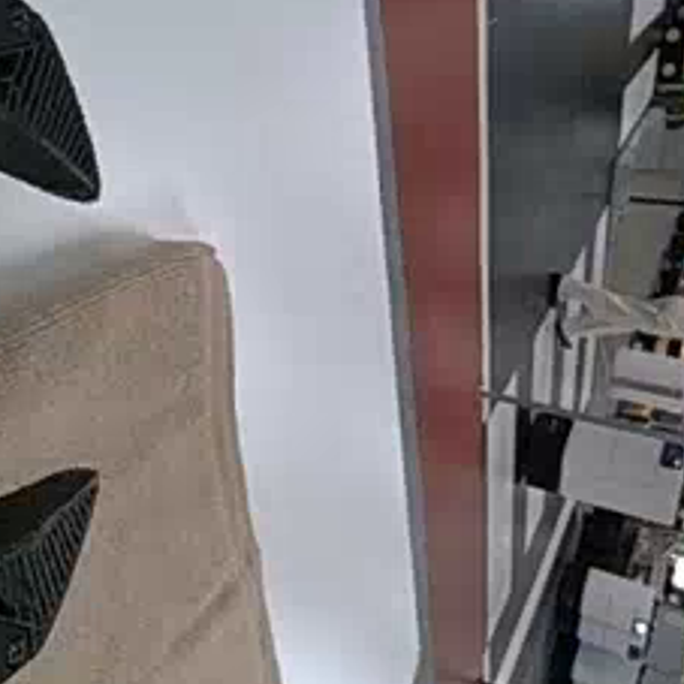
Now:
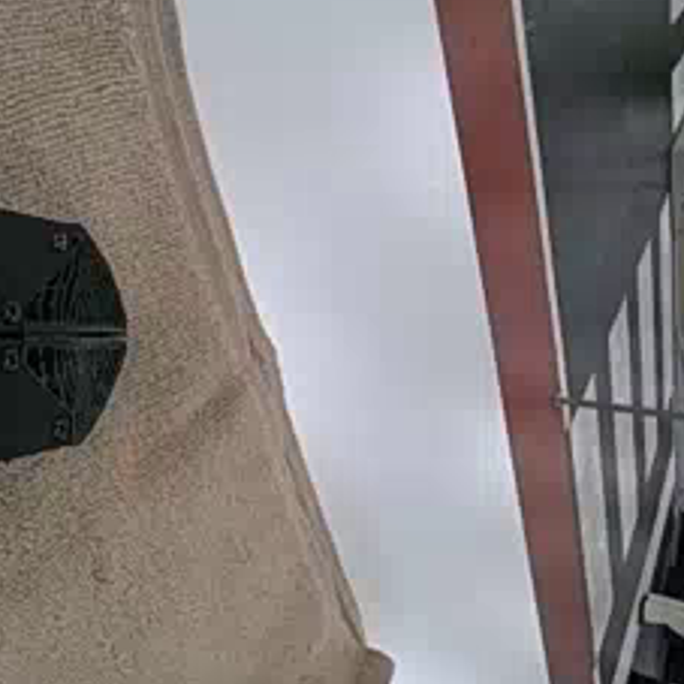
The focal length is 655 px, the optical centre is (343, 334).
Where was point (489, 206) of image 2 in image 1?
[432, 194]
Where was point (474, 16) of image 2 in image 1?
[438, 3]
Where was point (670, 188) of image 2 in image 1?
[609, 201]
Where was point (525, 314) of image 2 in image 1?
[456, 306]
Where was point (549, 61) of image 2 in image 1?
[508, 60]
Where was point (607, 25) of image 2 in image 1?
[567, 33]
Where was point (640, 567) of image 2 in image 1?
[539, 562]
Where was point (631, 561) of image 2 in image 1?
[531, 556]
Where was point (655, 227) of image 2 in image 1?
[591, 237]
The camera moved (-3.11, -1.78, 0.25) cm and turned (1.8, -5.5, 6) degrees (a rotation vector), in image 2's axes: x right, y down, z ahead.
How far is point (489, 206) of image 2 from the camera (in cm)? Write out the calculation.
Same point in image 1: (432, 194)
Lens distortion: small
With the camera's turn undone = (432, 194) rotated by (-1.8, 5.5, -6) degrees = (482, 201)
Disparity in x = 482 - 489 = -7 px, too small to triangulate
Estimated depth: about 262.1 cm
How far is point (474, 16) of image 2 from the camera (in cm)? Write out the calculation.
Same point in image 1: (438, 3)
Lens distortion: small
With the camera's turn undone = (438, 3) rotated by (-1.8, 5.5, -6) degrees = (467, 12)
Disparity in x = 467 - 474 = -7 px, too small to triangulate
Estimated depth: about 238.6 cm
